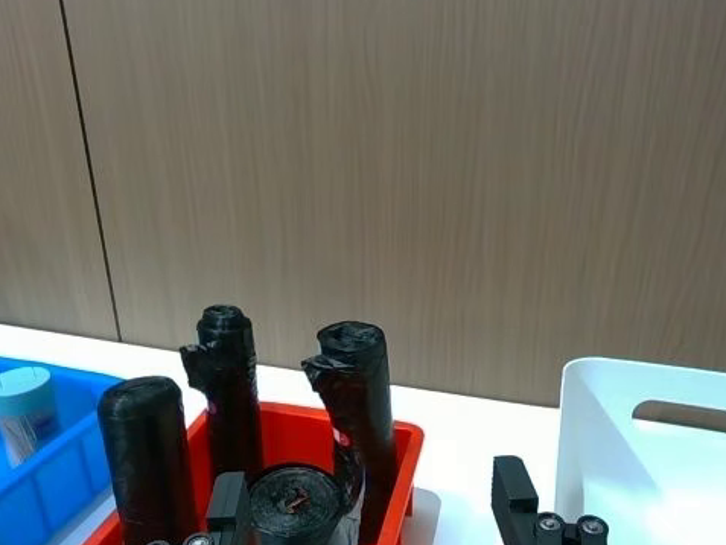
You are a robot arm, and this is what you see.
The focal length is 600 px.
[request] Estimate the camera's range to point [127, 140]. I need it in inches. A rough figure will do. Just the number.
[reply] 26
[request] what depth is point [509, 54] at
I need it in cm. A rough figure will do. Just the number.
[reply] 52
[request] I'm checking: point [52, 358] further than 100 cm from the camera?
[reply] No.
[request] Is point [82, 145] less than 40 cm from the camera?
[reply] No.
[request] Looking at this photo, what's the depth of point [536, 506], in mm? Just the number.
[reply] 141
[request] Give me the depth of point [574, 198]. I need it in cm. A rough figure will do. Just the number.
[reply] 54
